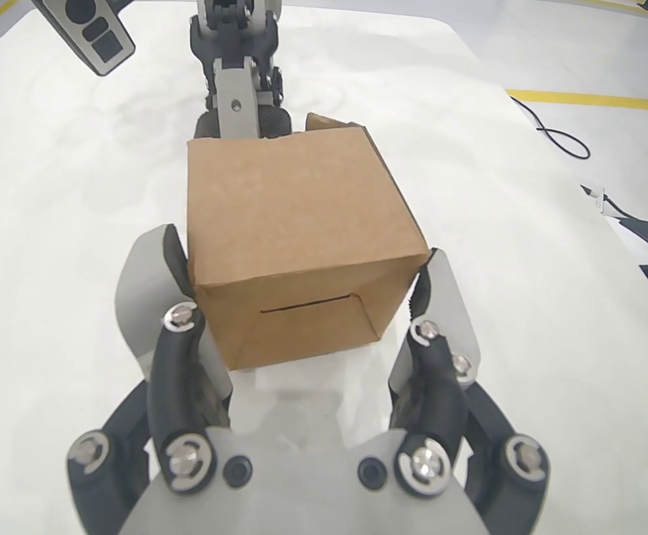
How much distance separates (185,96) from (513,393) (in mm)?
343

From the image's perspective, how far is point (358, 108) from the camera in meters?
0.301

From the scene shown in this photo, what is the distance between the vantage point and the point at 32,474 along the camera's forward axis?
0.127m

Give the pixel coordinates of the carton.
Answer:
(286, 207)

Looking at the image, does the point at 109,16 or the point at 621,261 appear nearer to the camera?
the point at 109,16

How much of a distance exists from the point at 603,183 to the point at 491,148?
4.364ft

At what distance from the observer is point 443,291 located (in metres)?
0.103

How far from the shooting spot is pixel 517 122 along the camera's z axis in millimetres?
319

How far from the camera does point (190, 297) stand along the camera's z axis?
92 mm

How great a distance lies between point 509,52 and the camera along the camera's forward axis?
1.745m

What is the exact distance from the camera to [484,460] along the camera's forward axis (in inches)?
3.08

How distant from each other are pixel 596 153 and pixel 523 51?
90.5 centimetres

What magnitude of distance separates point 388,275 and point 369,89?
283mm

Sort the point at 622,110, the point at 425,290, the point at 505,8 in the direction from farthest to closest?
the point at 505,8 → the point at 622,110 → the point at 425,290

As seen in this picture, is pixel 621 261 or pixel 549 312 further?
pixel 621 261

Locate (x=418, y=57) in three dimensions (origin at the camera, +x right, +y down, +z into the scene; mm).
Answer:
(117, -257, 374)

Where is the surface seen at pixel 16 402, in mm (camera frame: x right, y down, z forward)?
(-149, 66, 140)

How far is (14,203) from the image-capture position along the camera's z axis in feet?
0.648
